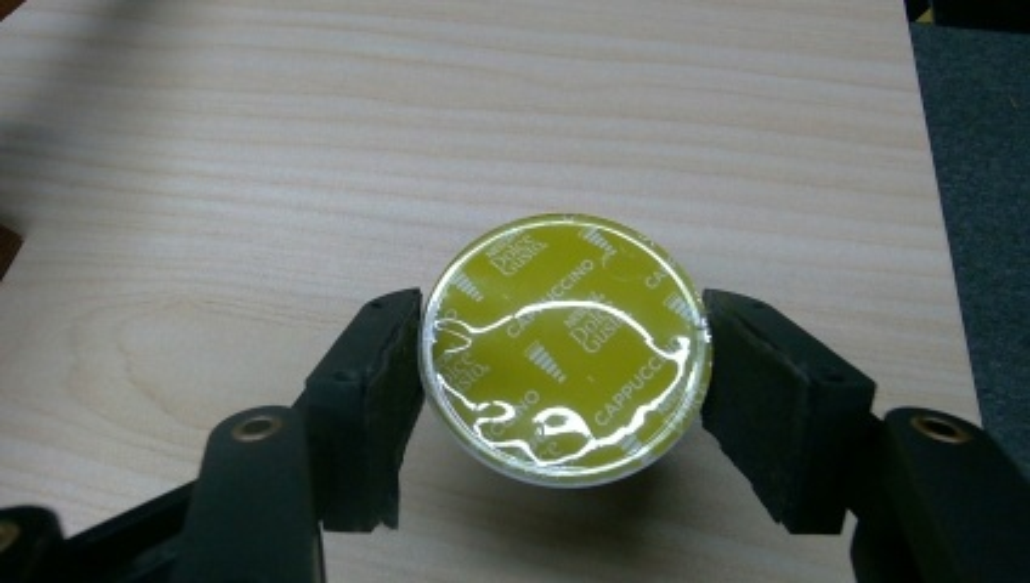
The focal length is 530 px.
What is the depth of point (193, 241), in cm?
14.8
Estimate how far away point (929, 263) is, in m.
0.136
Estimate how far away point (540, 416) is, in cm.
7.9
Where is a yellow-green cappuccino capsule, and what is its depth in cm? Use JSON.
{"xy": [567, 348], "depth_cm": 8.3}
